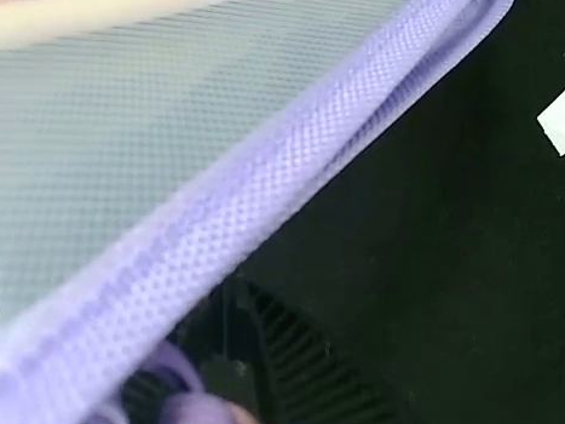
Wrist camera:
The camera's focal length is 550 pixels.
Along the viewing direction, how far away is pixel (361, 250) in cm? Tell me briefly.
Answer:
Depth: 25.1 cm.
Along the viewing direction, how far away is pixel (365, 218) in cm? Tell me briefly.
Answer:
Depth: 24.8 cm.
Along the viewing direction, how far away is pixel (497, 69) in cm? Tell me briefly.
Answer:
Depth: 23.6 cm.
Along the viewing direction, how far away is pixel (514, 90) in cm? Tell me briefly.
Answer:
Depth: 23.9 cm.
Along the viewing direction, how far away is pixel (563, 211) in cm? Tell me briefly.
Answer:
Depth: 25.1 cm.
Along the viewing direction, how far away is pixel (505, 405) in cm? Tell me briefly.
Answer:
Depth: 27.0 cm.
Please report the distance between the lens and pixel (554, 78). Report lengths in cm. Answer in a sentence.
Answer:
The depth is 23.8 cm.
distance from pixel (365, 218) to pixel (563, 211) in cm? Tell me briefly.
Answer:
Estimated: 8.7 cm.
